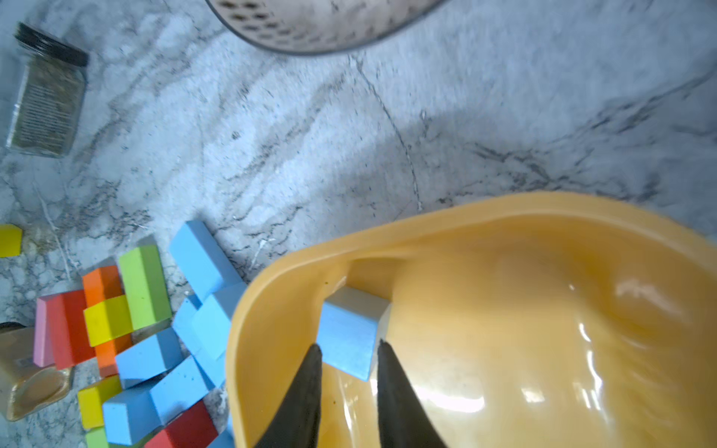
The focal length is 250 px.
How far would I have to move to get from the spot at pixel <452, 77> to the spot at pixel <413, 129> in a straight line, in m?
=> 0.031 m.
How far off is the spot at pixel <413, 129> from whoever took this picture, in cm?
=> 14.3 cm.
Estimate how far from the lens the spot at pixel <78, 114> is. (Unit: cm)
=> 26.3 cm.
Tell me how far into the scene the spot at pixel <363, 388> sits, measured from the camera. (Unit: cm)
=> 14.8 cm.
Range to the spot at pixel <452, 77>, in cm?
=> 13.5 cm.
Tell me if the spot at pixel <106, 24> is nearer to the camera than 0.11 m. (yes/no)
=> No.
